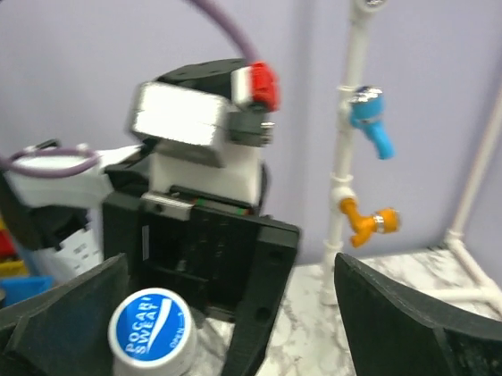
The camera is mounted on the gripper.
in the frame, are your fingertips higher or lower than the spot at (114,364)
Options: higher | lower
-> higher
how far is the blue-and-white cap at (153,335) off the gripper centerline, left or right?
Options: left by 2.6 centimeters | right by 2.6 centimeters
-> left by 2.6 centimeters
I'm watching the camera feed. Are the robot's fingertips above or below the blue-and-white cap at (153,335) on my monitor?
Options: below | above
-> above
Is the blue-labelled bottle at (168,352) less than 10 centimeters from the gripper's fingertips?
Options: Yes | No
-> Yes
